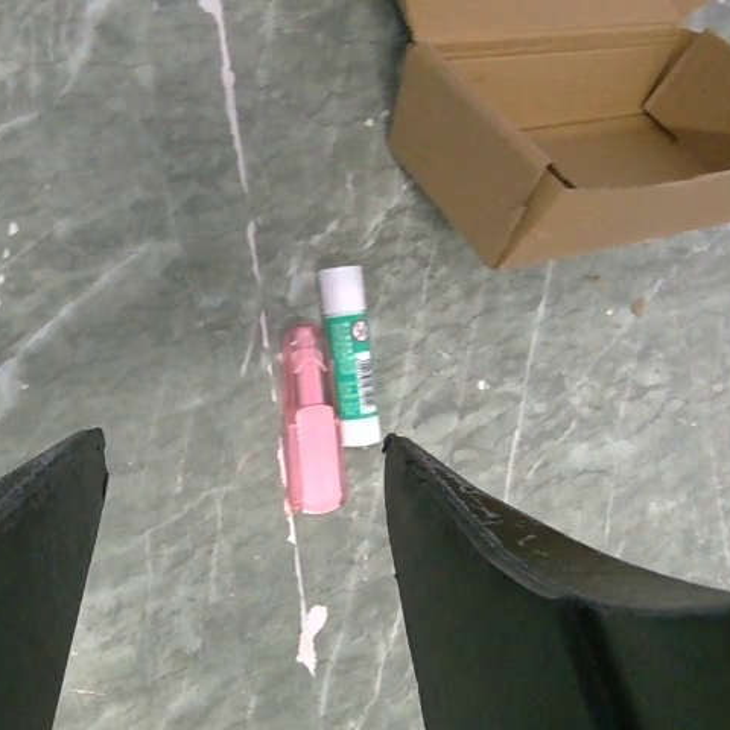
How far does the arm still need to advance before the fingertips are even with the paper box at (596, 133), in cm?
25.3
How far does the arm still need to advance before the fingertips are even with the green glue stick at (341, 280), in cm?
13.7
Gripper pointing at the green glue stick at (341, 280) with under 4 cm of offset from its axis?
no
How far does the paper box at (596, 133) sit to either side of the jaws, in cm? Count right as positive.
18.6
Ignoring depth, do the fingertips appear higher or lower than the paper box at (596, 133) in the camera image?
lower
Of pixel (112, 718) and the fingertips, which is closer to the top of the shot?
the fingertips
